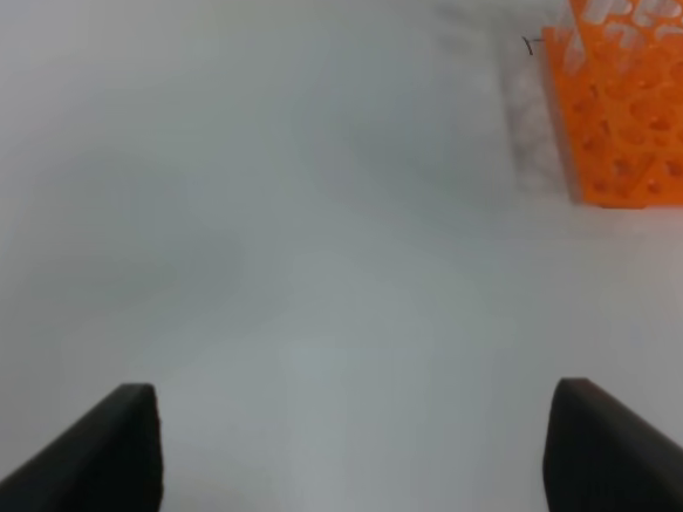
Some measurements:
What is the depth value of the rack at <635, 114> (cm)? about 41.0 centimetres
Let me know the depth of the point at <144, 288>. (in cm) about 40.0 centimetres
I wonder if the point at <366, 445> is further away from the camera than the point at <145, 450>. Return a boolean. true
Please report the distance between the lens and the point at <374, 401>. (in cm) about 36.8 centimetres
How far is the point at <418, 409> from where the picture was taken (cm)? about 36.7 centimetres
Who is nearer to the camera, the point at <65, 45> or the point at <411, 364>? the point at <411, 364>
Give the 3D distance separating the point at <144, 288> and the rack at <635, 114>. (in cm) about 29.6 centimetres
Now find how far the point at <418, 409> is from the point at <65, 45>. (in cm) about 35.9 centimetres
